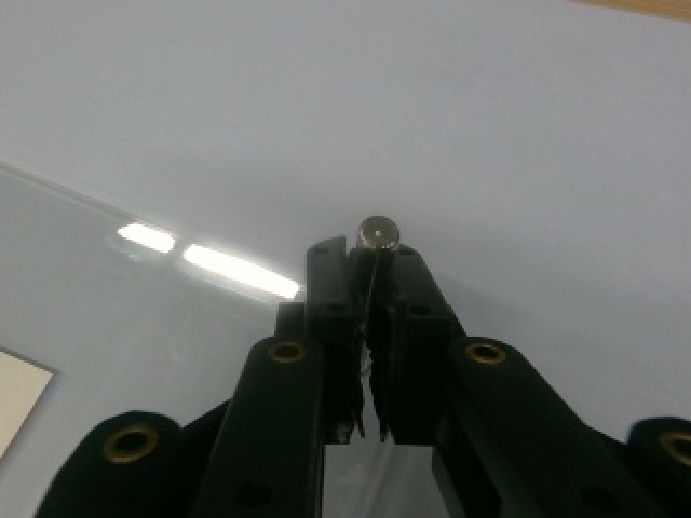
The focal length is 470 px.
How far back from the lens is the surface at (150, 357) (m)? Round it. Tell me briefly. Answer: About 0.13 meters from the camera.
Distance of the surface at (536, 404) relative to the similar pin seen at (378, 232) (m)? Round it. Tell me briefly. Answer: It comes to 0.05 meters.
Assess if the surface at (350, 318) is at a larger distance from the camera than the surface at (93, 415). Answer: no
